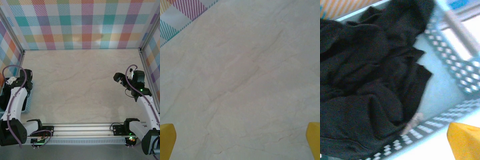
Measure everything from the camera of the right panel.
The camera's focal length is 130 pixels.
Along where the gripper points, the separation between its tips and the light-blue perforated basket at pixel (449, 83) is 5.8 inches.
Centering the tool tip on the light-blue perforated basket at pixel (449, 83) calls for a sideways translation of 5.0 inches right.
